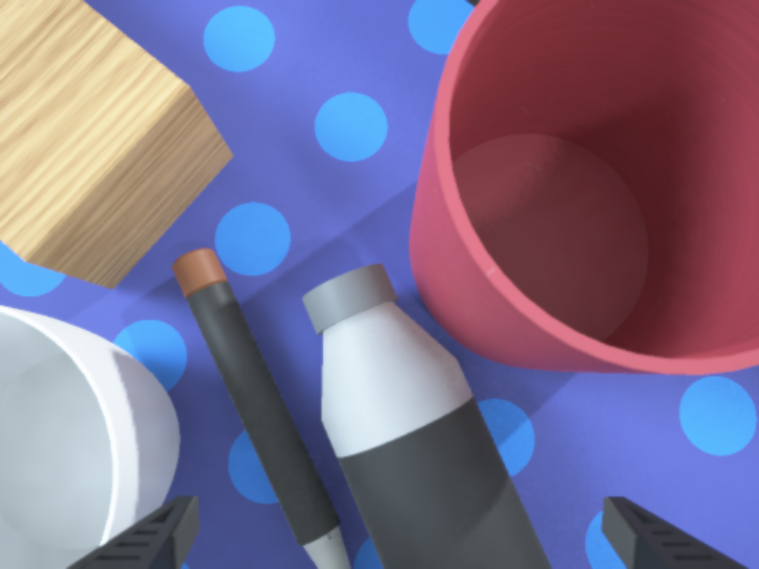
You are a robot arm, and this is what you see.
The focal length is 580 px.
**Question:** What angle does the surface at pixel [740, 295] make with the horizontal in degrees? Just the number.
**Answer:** 89

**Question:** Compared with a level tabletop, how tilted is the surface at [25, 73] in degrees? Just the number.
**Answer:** 0

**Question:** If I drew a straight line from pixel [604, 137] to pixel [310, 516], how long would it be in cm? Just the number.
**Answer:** 17.1

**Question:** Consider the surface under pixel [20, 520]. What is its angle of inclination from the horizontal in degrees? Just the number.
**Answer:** 1

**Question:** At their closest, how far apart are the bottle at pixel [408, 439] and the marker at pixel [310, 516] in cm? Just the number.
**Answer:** 1.2

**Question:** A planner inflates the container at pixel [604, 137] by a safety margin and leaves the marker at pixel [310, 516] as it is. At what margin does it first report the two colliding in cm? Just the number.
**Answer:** 6.2

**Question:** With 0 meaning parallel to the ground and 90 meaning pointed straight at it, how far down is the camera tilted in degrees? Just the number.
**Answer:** 81

